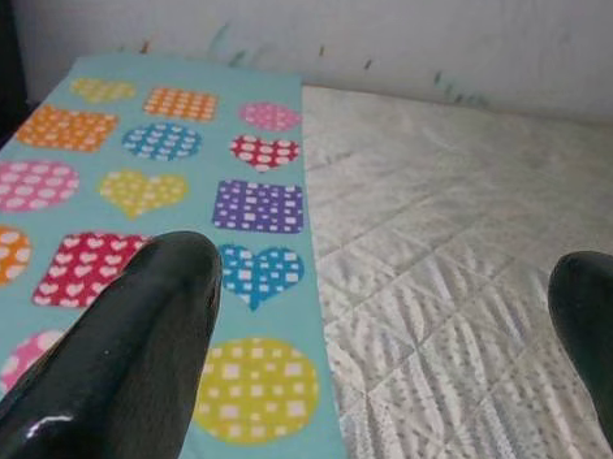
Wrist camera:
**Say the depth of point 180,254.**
3.6 in

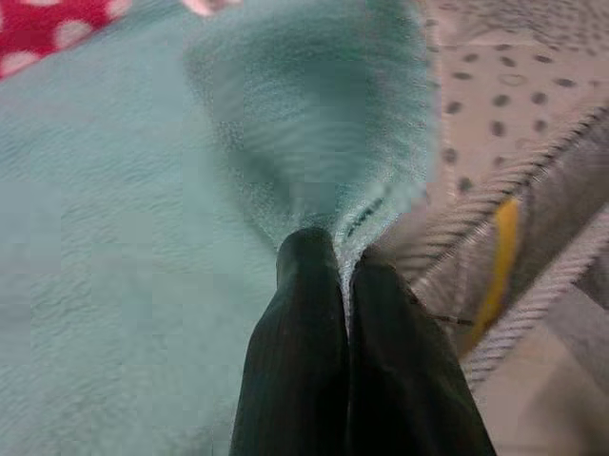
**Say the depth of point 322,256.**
3.4 in

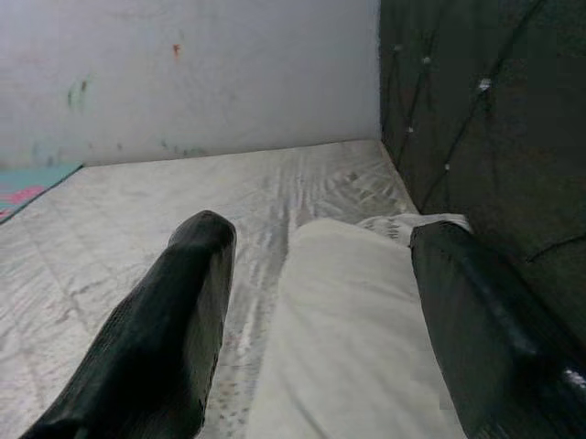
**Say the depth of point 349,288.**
19.5 in

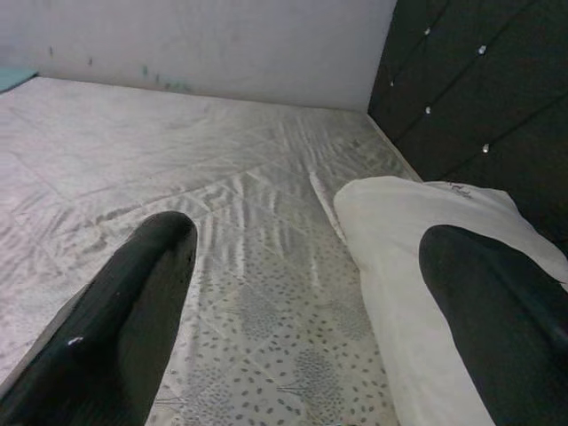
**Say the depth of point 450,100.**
36.4 in

